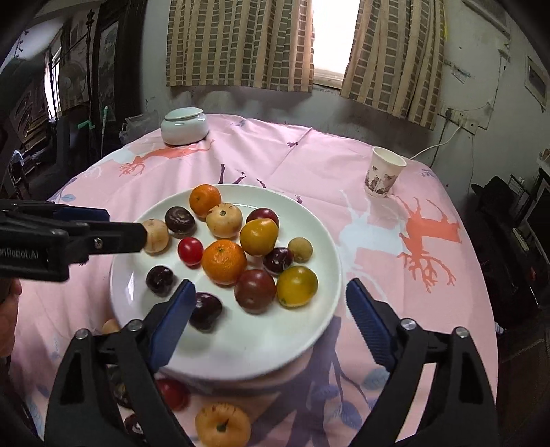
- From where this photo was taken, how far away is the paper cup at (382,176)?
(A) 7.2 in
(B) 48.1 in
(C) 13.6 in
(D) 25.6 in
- (C)
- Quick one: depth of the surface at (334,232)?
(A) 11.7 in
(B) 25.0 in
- (A)
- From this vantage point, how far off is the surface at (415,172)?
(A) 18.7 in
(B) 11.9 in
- (A)
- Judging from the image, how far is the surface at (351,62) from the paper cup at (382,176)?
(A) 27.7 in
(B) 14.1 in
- (A)
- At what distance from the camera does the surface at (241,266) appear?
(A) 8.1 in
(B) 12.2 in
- (A)
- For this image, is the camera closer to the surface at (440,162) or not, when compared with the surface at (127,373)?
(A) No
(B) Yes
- (A)
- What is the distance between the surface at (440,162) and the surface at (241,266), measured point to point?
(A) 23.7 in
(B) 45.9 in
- (B)
